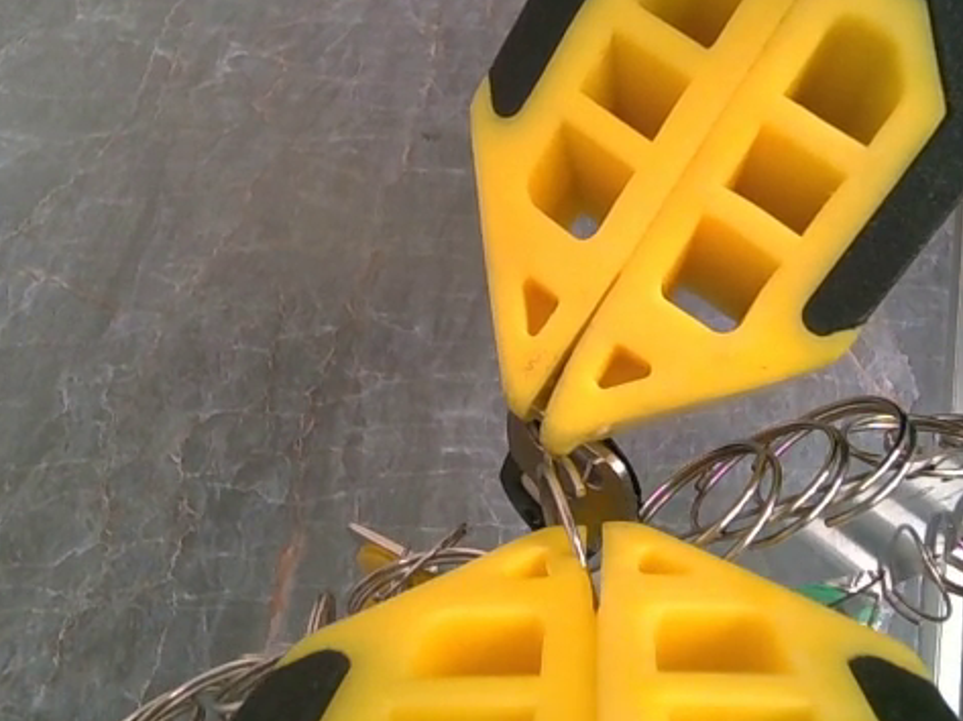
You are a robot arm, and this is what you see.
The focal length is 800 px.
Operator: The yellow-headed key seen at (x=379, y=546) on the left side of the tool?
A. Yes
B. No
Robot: A
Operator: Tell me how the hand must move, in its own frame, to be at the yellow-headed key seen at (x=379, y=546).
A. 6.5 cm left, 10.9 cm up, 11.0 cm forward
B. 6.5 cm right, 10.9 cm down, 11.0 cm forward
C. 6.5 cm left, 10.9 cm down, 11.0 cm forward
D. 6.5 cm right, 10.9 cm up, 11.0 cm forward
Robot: C
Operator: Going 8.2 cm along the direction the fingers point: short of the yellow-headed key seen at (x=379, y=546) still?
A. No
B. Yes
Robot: B
